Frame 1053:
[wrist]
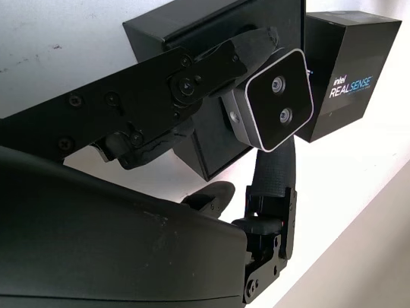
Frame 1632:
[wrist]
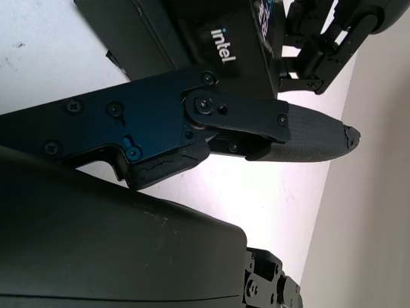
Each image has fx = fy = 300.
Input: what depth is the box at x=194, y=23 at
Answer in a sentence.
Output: That's 14.3cm.
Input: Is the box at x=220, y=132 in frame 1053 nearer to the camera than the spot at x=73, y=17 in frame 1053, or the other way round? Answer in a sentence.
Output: Pretty sure it's the spot at x=73, y=17 in frame 1053.
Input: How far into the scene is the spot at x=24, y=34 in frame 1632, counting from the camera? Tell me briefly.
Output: Close to 12.7cm.
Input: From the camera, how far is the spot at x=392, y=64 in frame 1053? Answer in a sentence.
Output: I'd estimate 37.1cm.
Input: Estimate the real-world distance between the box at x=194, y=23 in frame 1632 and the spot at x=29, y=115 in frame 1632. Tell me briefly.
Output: ~9.7cm
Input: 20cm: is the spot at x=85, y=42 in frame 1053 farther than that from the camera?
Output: no
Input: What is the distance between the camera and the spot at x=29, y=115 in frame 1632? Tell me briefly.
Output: Depth: 6.9cm.
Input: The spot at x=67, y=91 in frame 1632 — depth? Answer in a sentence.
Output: The camera is 14.4cm from the spot at x=67, y=91 in frame 1632.
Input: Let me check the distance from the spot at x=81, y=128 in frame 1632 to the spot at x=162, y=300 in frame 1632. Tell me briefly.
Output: 4.5cm
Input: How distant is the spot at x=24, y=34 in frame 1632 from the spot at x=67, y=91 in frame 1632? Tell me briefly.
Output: Roughly 2.8cm.
